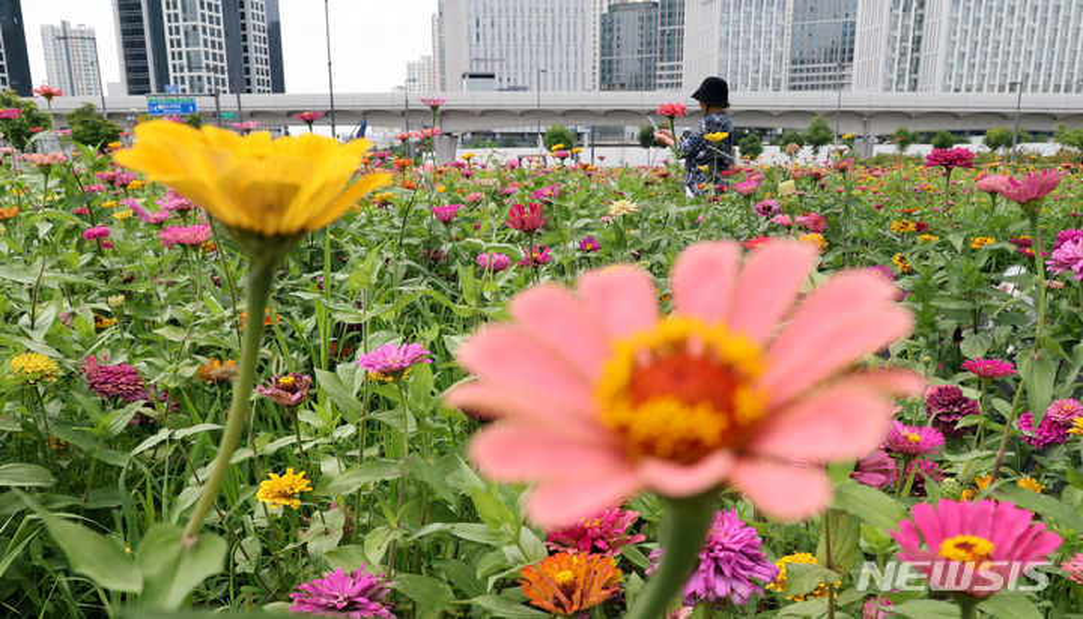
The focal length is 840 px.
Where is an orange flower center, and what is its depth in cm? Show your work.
Pixel: (682, 389)
Opposite edges: (597, 403), (761, 373)
Size in pixels = √((761 − 597)² + (403 − 373)²) = 167 px
Actual size ≈ 2.9 cm
Depth = focal length × actual size / size in pixels = 840 × 2.9 / 167 = 14.6 cm
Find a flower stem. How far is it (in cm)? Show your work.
Pixel: (238, 394)
Opposite edges: (190, 544), (274, 259)
Size in pixels = √((274 − 190)² + (544 − 259)²) = 297 px
Actual size ≈ 6.4 cm
Depth = focal length × actual size / size in pixels = 840 × 6.4 / 297 = 18.1 cm
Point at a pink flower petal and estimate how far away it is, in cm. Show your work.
Pixel: (539, 454)
Opposite edges: (470, 449), (623, 458)
Size in pixels = √((623 − 470)² + (458 − 449)²) = 153 px
Actual size ≈ 2.4 cm
Depth = focal length × actual size / size in pixels = 840 × 2.4 / 153 = 13.2 cm
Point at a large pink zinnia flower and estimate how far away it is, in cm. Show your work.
Pixel: (686, 380)
Opposite edges: (452, 403), (921, 380)
Size in pixels = √((921 − 452)² + (403 − 380)²) = 470 px
Actual size ≈ 8.2 cm
Depth = focal length × actual size / size in pixels = 840 × 8.2 / 470 = 14.7 cm
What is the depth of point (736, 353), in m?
0.152
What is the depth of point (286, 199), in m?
0.179
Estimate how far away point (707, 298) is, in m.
0.169
